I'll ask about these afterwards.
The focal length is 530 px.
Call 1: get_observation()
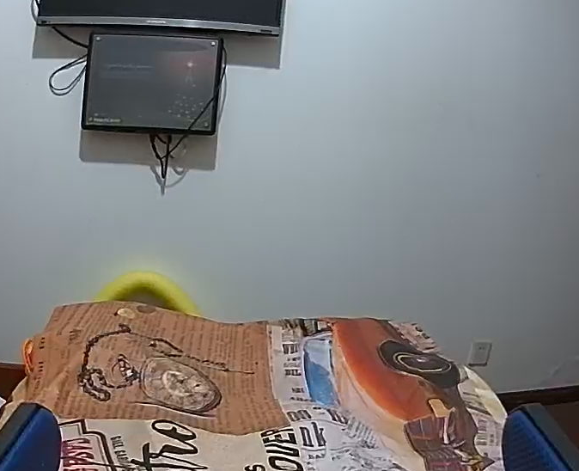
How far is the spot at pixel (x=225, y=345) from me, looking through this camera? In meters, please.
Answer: 0.95
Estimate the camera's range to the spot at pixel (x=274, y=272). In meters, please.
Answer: 1.68
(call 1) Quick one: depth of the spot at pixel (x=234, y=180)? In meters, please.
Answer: 1.61
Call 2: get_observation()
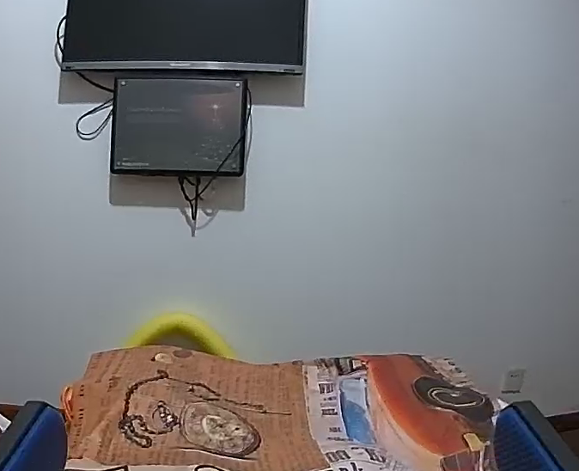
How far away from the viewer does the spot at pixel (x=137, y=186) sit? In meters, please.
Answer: 1.57
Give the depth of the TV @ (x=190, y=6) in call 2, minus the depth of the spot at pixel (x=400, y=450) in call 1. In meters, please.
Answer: 0.82
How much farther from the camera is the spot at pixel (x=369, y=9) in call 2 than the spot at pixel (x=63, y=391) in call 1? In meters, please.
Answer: 0.94
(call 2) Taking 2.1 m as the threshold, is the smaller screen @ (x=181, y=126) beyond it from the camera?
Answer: no
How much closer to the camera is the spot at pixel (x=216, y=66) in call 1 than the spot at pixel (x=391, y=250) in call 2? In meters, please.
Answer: 0.24
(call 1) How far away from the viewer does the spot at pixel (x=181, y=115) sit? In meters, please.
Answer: 1.47
